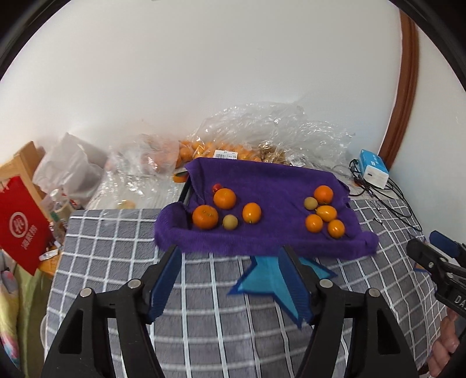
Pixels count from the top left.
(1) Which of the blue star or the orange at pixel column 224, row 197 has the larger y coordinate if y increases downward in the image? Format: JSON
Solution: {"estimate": "the blue star"}
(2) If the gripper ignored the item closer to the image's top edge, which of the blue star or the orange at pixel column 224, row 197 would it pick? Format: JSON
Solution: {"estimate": "the blue star"}
